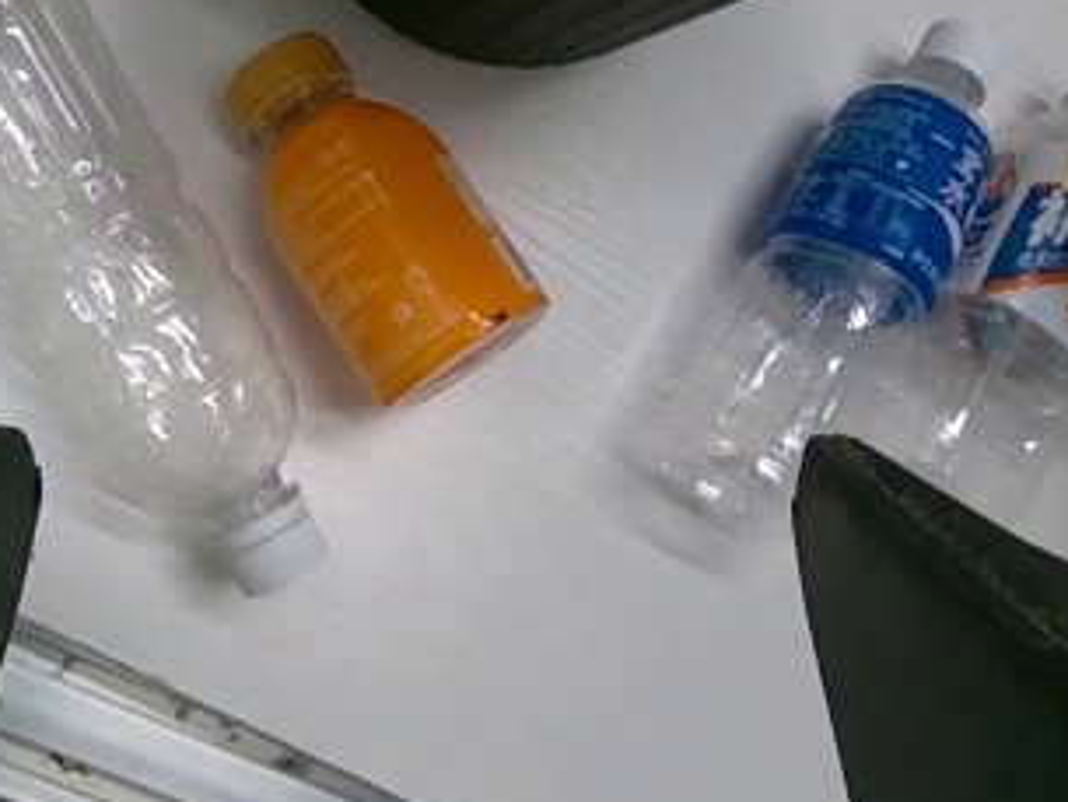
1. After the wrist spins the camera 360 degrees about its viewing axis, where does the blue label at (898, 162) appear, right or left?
Right.
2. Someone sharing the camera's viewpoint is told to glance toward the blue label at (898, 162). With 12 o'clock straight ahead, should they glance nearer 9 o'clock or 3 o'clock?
3 o'clock.
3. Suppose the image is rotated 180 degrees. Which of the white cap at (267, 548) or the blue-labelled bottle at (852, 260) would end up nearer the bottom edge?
The blue-labelled bottle.
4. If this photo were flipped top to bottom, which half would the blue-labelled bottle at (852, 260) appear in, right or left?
Right.
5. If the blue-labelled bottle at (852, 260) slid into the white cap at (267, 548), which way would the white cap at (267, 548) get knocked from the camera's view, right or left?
Left.
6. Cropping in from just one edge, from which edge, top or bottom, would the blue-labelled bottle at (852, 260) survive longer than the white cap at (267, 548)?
Bottom.
